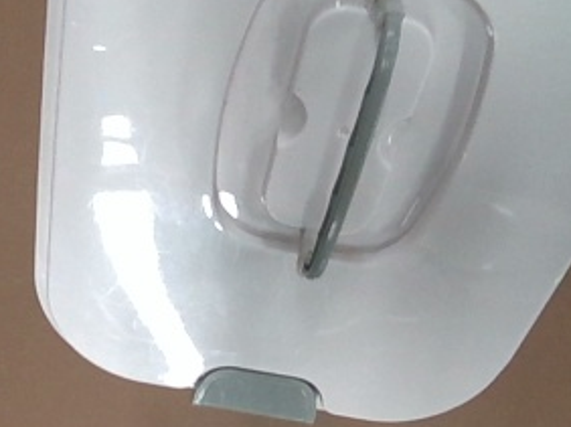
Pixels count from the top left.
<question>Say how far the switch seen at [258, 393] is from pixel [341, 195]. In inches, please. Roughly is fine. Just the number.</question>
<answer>6</answer>
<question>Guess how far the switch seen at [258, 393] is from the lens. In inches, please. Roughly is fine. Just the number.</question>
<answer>15</answer>
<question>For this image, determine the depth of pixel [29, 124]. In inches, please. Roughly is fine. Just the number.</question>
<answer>19</answer>
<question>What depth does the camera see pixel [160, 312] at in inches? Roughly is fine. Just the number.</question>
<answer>14</answer>
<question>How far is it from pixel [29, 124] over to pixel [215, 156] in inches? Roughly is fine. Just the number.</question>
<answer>8</answer>
